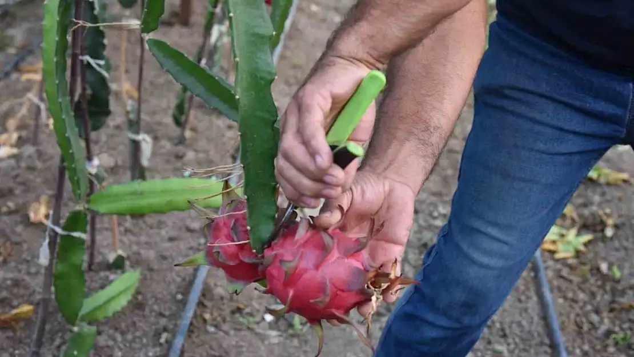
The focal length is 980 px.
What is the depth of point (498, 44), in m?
1.095
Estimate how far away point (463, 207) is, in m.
1.124
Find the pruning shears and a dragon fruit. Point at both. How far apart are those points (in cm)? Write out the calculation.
Pruning shears: pixel (344, 132), depth ≈ 81.2 cm
Dragon fruit: pixel (232, 243), depth ≈ 84.0 cm
Gap across the image ≈ 13.4 cm
Depth gap = 84.0 - 81.2 = 2.8 cm
Distance = √(gap across the image² + depth gap²) = √(13.4² + 2.8²) = 13.7 cm
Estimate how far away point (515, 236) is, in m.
1.098
